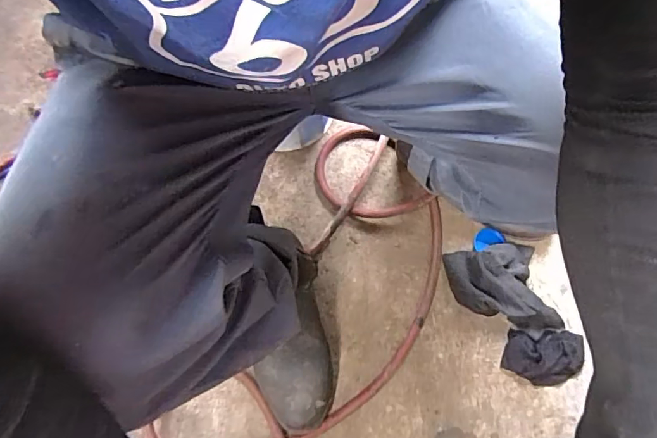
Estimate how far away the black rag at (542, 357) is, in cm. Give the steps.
Edge pixels: (501, 357), (584, 357)
Physical size: about 11.7 cm
Apparent size = 584 - 501 = 83 px
Focal length: about 480 px
Distance from the camera = focal length * physical size / apparent size = 480 * 11.7 / 83 = 67.7 cm
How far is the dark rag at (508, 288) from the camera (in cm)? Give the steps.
Edge pixels: (443, 254), (564, 326)
Physical size: about 20.3 cm
Apparent size = sqrt((564 - 443)^2 + (326 - 254)^2) = 141 px
Distance from the camera = focal length * physical size / apparent size = 480 * 20.3 / 141 = 69.1 cm
